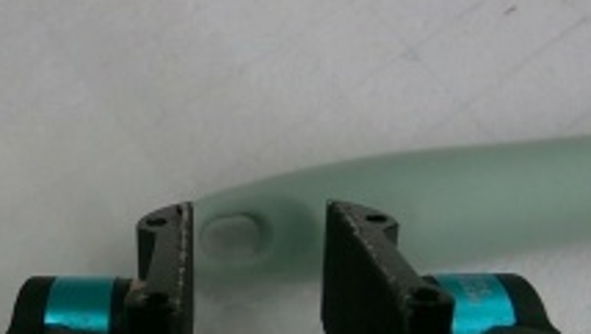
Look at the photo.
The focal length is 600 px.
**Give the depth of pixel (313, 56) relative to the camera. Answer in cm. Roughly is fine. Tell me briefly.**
Somewhere near 15 centimeters.

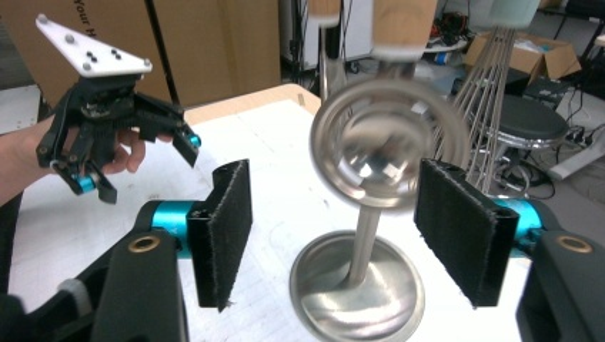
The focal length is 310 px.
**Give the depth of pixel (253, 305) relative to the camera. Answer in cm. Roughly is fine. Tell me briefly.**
Somewhere near 33 centimeters.

